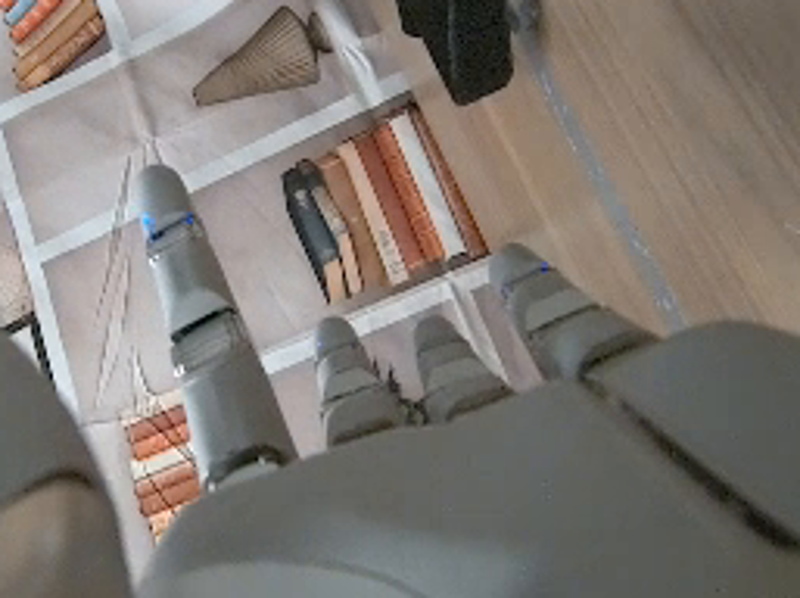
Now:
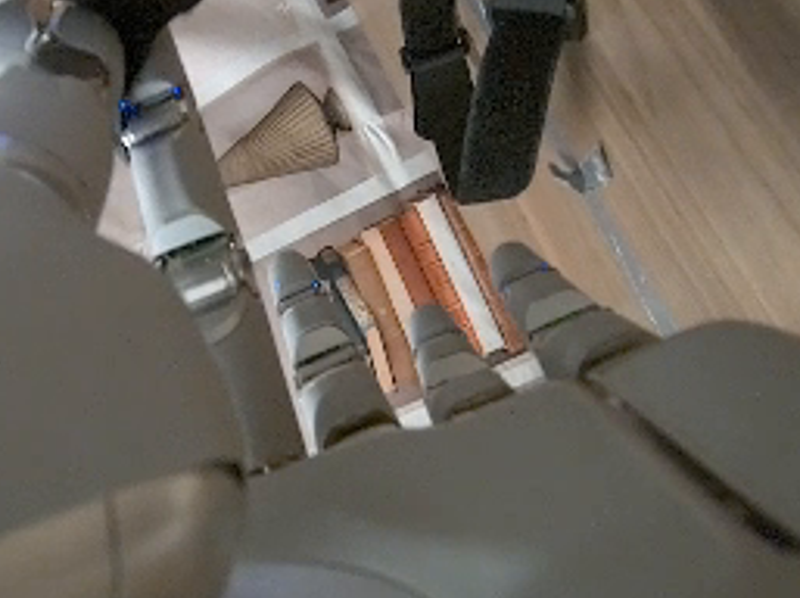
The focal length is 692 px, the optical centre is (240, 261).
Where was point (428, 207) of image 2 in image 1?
[400, 123]
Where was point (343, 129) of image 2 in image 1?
[324, 51]
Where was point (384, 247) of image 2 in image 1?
[358, 160]
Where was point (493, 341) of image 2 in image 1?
[455, 246]
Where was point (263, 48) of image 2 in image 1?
out of view
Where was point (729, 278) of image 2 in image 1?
[625, 70]
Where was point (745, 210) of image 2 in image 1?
out of view
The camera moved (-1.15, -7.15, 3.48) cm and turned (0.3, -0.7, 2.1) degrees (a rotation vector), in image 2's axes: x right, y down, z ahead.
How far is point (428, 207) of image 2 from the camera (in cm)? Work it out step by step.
In image 1: (400, 123)
Lens distortion: small, but non-square pixels can throw off triangulation
Depth by eye ≈ 57.0 cm
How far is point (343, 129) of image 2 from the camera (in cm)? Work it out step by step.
In image 1: (324, 51)
Lens distortion: small, but non-square pixels can throw off triangulation
Depth by eye ≈ 60.1 cm
